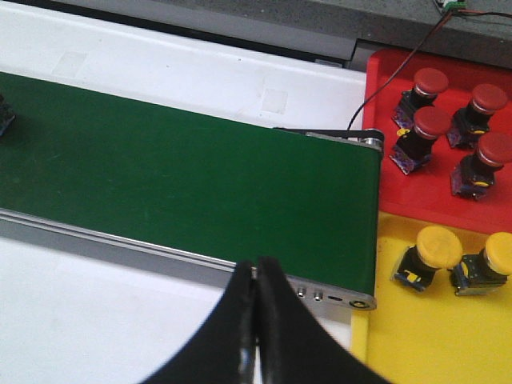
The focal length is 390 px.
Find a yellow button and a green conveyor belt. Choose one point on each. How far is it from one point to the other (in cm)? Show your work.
Yellow button: pixel (440, 247), depth ~ 32.9 cm
Green conveyor belt: pixel (226, 190), depth ~ 35.8 cm
Offset across the image ~ 18.5 cm
Depth offset = 35.8 - 32.9 = 2.9 cm
Total distance = sqrt(offset across the image**2 + depth offset**2) = sqrt(18.5**2 + 2.9**2) = 18.7 cm
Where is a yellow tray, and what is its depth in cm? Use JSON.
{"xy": [434, 335], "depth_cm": 36.4}
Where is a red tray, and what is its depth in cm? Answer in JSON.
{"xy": [418, 195], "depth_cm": 44.6}
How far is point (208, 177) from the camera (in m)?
0.365
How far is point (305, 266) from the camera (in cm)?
32.4
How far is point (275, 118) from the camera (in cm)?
50.0
